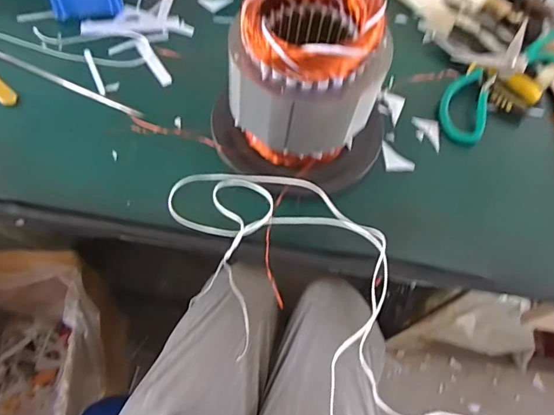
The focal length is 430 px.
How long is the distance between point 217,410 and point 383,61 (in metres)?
0.439

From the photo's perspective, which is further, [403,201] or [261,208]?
[403,201]

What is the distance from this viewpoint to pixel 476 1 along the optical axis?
0.637 m

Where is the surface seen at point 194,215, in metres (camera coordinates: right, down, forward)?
(-0.091, 0.010, 0.461)

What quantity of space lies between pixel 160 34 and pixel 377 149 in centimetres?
33.1

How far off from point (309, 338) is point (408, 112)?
12.93 inches

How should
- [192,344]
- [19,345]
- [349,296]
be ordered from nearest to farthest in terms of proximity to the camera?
[192,344] < [349,296] < [19,345]

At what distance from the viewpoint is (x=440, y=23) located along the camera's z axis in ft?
2.093

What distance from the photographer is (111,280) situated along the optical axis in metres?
1.146

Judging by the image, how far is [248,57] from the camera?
41.0 cm

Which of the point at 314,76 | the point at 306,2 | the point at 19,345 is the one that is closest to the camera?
the point at 314,76

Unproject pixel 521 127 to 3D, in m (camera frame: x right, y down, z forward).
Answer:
(0.305, -0.096, 0.581)

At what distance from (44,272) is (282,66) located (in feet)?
1.971

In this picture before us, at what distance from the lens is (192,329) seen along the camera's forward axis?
58.8 cm

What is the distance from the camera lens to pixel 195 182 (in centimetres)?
48.1

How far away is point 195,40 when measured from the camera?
0.601 m

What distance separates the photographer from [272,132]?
437 mm

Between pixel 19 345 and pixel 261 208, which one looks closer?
pixel 261 208

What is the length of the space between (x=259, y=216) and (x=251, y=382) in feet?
0.852

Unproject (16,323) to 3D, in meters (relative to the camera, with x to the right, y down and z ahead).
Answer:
(-0.608, 0.270, 0.931)

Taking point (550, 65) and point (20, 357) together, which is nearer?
point (550, 65)

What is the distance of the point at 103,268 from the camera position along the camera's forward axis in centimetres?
115.2

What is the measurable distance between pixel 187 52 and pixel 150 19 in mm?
81
